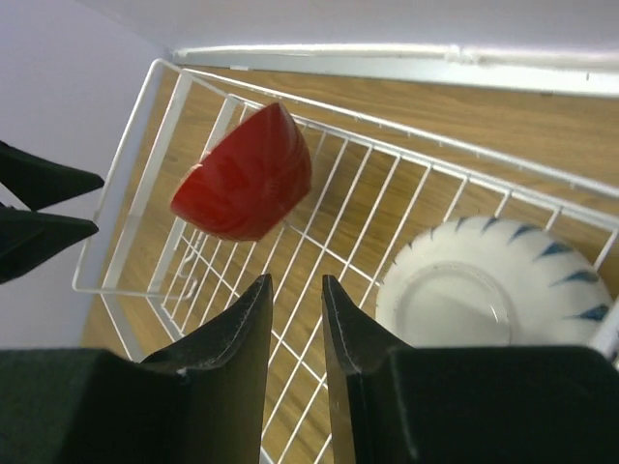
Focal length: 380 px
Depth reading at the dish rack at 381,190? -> 32 cm.
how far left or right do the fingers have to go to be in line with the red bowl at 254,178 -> 3 cm to the left.
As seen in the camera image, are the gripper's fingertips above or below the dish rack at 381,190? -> Below.
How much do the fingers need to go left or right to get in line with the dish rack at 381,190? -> 7 cm to the right.
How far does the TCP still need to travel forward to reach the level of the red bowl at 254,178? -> 10 cm.
